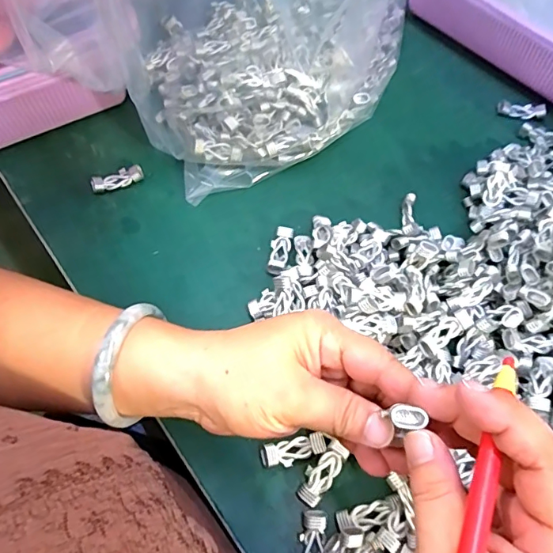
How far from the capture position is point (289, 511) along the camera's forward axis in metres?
0.322

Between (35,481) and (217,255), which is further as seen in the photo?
(217,255)

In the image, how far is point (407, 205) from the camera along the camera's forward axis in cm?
41.9

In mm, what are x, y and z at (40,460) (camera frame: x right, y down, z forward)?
(-95, 74, 193)

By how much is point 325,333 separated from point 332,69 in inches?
12.44

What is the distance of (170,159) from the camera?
0.440 meters

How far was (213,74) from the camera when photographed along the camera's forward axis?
0.431 m

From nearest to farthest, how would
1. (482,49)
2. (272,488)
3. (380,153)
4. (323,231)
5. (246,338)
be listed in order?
(246,338) < (272,488) < (323,231) < (380,153) < (482,49)

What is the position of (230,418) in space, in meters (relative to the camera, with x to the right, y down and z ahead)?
(-0.021, 0.066, 0.221)

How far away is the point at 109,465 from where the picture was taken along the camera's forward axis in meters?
0.218

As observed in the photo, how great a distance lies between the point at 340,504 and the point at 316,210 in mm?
238

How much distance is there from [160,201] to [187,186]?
2.8 centimetres

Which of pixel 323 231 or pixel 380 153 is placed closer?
pixel 323 231

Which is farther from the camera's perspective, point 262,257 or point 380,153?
point 380,153

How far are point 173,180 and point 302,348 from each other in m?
0.263

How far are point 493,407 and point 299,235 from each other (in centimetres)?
25.7

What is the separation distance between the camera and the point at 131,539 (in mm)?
191

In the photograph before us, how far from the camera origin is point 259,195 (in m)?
0.435

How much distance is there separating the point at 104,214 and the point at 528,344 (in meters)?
0.359

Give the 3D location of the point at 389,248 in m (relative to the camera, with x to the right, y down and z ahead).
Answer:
(0.094, -0.024, 0.397)

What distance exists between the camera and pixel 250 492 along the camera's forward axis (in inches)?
12.91

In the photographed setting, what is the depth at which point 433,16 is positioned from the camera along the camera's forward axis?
0.530 meters

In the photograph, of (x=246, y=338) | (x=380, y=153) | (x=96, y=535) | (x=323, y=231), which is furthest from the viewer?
(x=380, y=153)
